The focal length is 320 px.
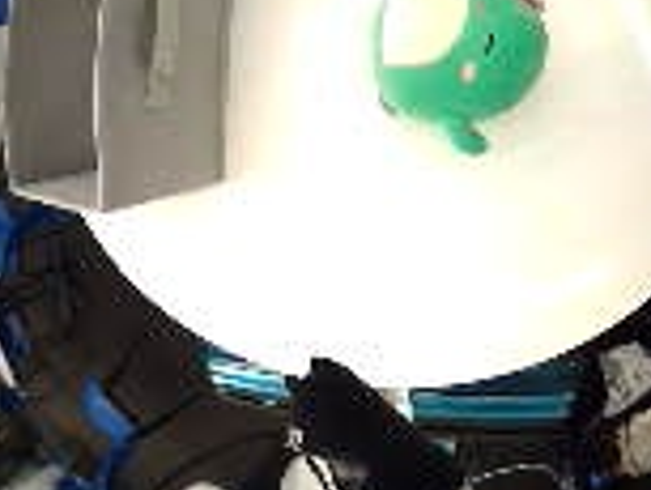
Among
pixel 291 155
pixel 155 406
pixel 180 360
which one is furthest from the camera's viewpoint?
pixel 155 406

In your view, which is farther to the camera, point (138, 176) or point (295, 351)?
point (295, 351)

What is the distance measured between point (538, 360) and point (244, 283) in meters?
0.347

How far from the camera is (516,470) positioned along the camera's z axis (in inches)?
45.22

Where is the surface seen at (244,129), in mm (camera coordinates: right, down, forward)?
(-88, -126, 329)

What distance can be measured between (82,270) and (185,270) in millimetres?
2149

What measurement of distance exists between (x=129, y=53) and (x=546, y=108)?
34.3 centimetres

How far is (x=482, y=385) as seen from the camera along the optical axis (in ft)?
1.260

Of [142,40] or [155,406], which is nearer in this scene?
[142,40]

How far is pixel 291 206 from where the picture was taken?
0.337 metres

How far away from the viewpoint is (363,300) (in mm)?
340

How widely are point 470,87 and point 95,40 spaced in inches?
18.73

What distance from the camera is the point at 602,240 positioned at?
23.6 cm

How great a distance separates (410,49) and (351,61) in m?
0.108

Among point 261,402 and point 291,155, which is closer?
point 291,155

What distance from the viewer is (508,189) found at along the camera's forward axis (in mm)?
258

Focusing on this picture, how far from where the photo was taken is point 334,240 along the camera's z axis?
1.087 ft

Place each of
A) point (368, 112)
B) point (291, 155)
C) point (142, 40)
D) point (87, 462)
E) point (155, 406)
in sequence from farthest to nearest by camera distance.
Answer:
point (87, 462) → point (155, 406) → point (291, 155) → point (368, 112) → point (142, 40)

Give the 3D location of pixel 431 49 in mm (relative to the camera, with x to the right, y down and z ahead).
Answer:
(67, -120, 171)

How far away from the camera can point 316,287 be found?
35.5 centimetres

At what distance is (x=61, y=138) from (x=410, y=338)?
504 mm

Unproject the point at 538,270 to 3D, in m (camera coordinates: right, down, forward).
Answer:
(0.199, 0.025, 0.267)

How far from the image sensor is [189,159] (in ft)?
0.965
